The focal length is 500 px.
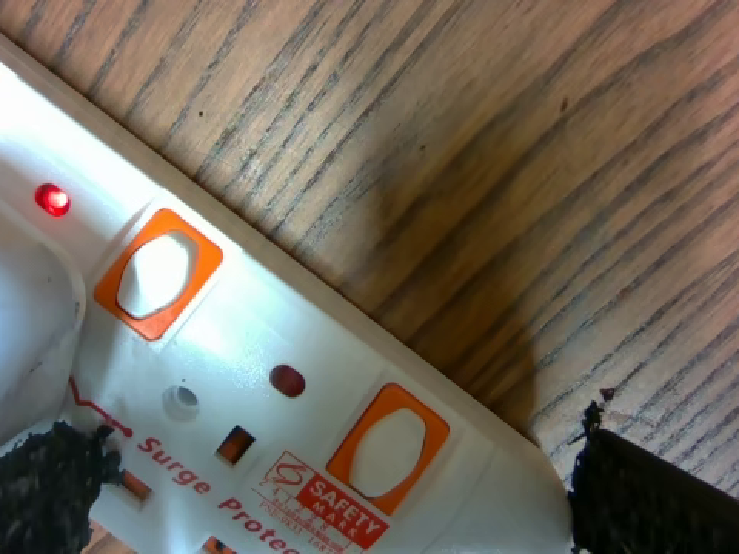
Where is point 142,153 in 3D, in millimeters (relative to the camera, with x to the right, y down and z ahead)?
(-48, -26, 103)

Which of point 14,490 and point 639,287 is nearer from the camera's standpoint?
point 14,490

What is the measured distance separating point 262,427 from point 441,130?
0.07 metres

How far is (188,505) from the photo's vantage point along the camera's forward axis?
0.322 ft

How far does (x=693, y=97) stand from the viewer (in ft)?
0.34

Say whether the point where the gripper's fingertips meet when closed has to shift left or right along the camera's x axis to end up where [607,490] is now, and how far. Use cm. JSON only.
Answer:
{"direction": "right", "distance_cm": 4.7}

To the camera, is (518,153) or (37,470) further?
(518,153)

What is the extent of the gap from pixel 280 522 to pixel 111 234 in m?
0.06

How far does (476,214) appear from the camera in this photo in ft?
0.36

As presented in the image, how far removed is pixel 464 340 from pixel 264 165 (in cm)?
6.0

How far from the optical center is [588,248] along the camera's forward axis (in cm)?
10.9

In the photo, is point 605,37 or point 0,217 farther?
point 605,37

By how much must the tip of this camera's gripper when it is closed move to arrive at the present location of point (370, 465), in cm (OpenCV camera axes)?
(0.6, 0.1, 0.0)

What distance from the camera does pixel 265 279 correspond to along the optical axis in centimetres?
9.5

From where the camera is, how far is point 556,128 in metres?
0.10

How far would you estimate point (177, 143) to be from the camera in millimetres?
110

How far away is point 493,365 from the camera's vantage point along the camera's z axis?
4.55 inches

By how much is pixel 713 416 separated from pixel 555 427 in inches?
1.35

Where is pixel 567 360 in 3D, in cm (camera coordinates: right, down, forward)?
(4.4, 1.9, 11.4)

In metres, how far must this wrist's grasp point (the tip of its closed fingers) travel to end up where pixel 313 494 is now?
0.009

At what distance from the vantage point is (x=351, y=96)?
106mm

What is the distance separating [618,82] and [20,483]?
127 millimetres

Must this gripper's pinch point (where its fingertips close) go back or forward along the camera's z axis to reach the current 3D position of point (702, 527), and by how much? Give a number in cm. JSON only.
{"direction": "back", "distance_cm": 2.7}

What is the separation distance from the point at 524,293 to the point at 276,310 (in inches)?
2.15

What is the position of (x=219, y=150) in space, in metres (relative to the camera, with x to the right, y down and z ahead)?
(-0.034, -0.028, 0.110)
